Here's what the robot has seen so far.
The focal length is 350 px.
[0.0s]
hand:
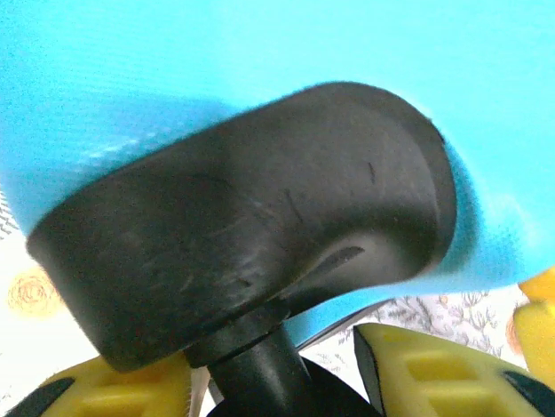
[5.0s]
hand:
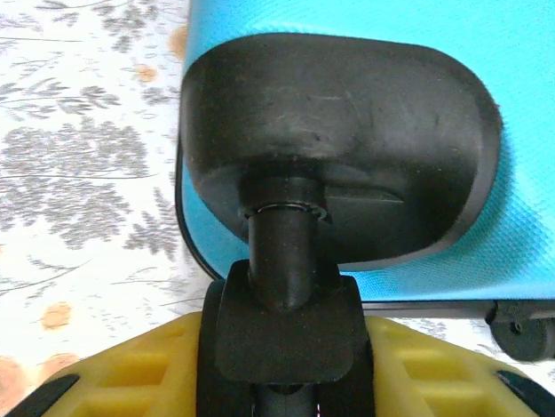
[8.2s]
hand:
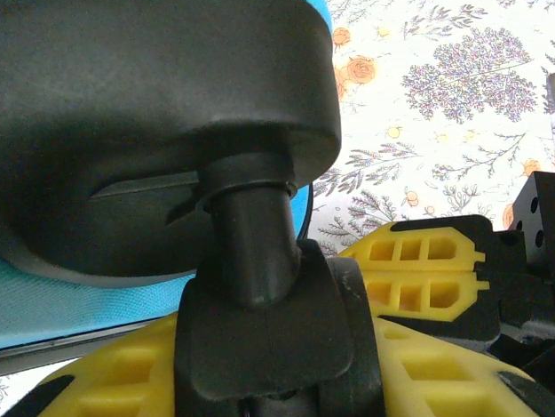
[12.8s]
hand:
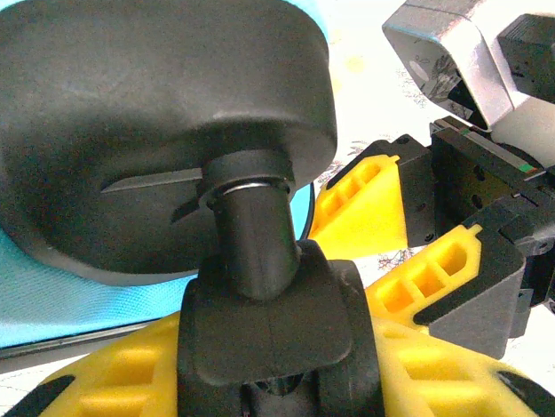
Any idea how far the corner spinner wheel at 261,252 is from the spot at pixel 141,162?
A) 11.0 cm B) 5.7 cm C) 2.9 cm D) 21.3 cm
C) 2.9 cm
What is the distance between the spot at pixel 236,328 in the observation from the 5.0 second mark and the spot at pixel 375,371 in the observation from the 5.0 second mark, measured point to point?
2.9 cm
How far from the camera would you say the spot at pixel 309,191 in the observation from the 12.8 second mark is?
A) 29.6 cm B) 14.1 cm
B) 14.1 cm
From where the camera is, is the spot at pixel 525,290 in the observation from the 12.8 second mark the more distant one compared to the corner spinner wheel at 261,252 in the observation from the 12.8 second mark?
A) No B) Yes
B) Yes
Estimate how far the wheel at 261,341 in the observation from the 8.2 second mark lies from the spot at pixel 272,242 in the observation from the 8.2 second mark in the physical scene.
1.9 cm
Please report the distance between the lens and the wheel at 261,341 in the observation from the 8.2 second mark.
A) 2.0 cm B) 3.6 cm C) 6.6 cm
C) 6.6 cm
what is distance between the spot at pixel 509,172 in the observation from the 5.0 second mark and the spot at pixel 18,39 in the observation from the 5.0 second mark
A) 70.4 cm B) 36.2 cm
B) 36.2 cm
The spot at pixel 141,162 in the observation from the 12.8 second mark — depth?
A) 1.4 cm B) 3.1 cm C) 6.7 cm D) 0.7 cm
C) 6.7 cm
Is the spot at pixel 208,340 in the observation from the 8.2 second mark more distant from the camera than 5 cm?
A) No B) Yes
B) Yes
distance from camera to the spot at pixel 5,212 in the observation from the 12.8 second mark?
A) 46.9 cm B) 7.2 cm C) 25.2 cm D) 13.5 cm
B) 7.2 cm
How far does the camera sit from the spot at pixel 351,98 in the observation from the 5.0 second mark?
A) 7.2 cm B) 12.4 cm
A) 7.2 cm
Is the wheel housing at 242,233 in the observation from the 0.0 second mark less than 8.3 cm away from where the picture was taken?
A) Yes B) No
A) Yes
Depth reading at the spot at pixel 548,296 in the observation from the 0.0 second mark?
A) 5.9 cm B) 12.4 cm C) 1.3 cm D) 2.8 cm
B) 12.4 cm
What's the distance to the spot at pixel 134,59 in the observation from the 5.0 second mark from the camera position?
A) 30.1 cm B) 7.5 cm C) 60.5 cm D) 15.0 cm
A) 30.1 cm
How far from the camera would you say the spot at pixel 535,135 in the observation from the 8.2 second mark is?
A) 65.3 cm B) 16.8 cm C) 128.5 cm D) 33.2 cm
D) 33.2 cm
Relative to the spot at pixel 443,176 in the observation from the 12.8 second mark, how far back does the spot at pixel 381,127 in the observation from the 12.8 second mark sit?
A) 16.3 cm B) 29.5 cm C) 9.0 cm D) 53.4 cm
A) 16.3 cm
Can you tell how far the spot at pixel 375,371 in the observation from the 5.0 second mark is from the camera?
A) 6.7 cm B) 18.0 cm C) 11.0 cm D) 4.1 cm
A) 6.7 cm
